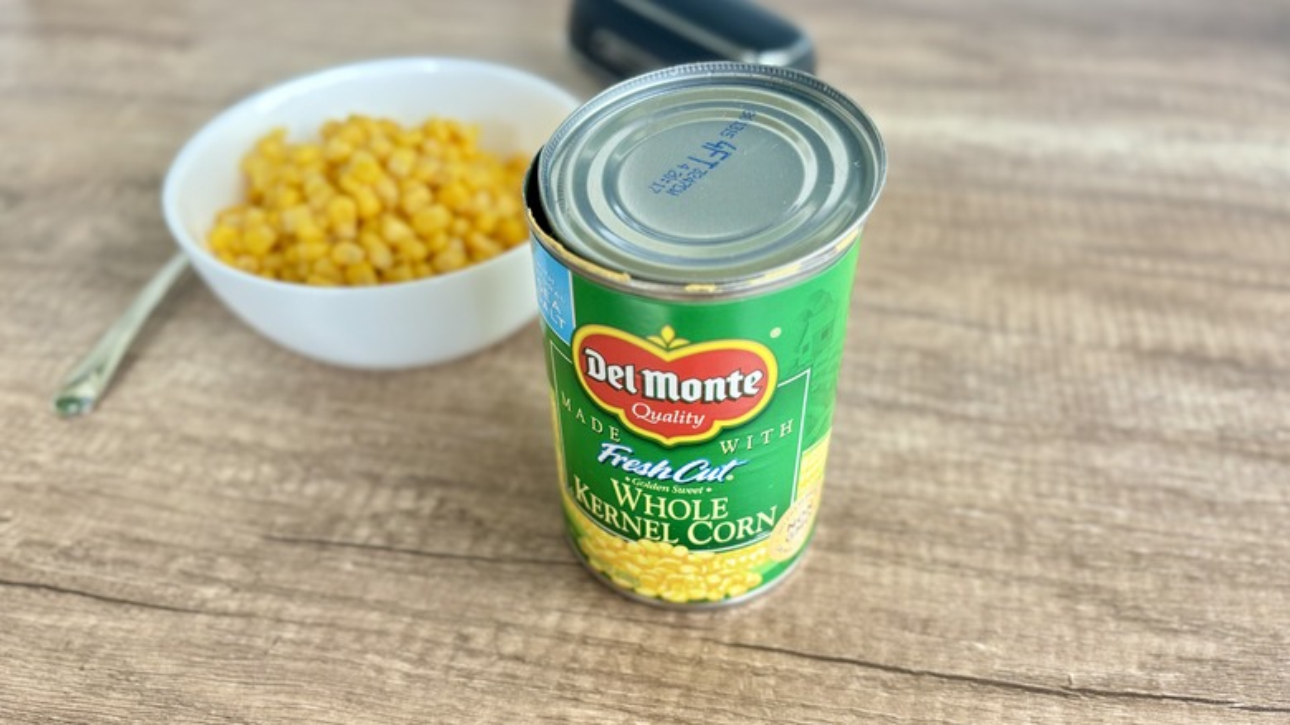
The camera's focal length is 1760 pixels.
Camera distance of pixel [612, 510]? Answer in a sentence.
=> Its depth is about 45.3 cm.
If I'm looking through this camera, how far away is the can lid at pixel [713, 172]? Tell me briefly.
=> Roughly 42.4 cm from the viewpoint.
So how far is the can of corn at pixel [700, 316] from the metal spoon at pixel [114, 345]? Answer in a sentence.
=> They're about 22.3 cm apart.
What's the depth of the can of corn at pixel [700, 316] in this frame? Tell me briefly.
=> Close to 40.4 cm.
What's the depth to the bowl of corn at pixel [371, 207]? Answer in a sentence.
=> The depth is 52.5 cm.
Which has the larger depth value, pixel [1062, 144] or pixel [1236, 383]? Answer in a sentence.
=> Pixel [1062, 144] is further away.
the depth at the white bowl at pixel [381, 307]? Answer in a sentence.
=> The camera is 50.6 cm from the white bowl at pixel [381, 307].
In three-dimensional space, how far apart are the can lid at pixel [713, 172] and pixel [1262, 81]? Tell me briefly.
=> About 31.7 cm, straight-line.
